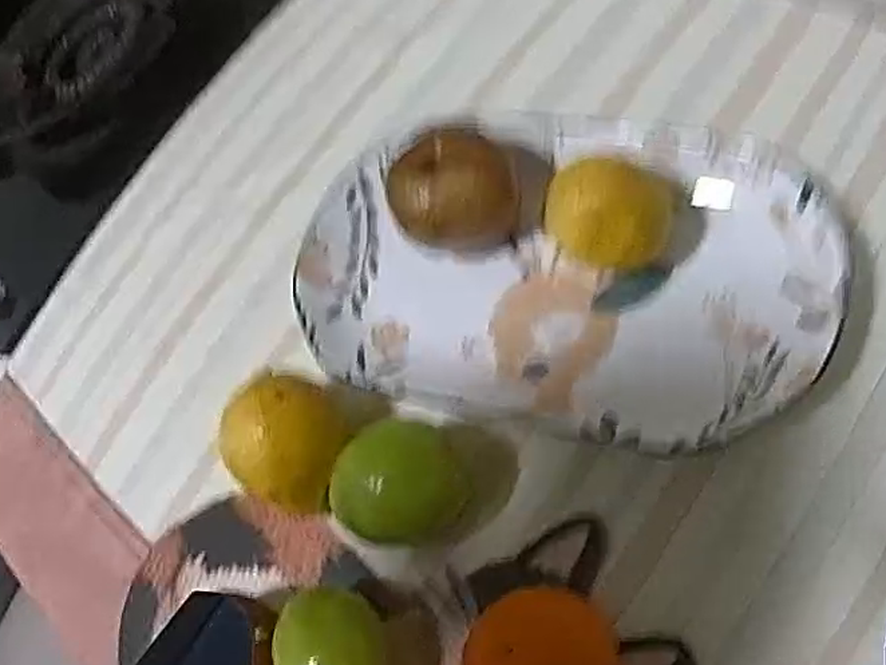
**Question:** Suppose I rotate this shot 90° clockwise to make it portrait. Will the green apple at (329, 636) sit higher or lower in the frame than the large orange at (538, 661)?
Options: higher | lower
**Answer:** higher

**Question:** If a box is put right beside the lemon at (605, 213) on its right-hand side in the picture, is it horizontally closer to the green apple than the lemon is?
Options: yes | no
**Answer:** no

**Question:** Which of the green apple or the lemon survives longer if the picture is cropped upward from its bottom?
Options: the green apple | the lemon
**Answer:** the lemon

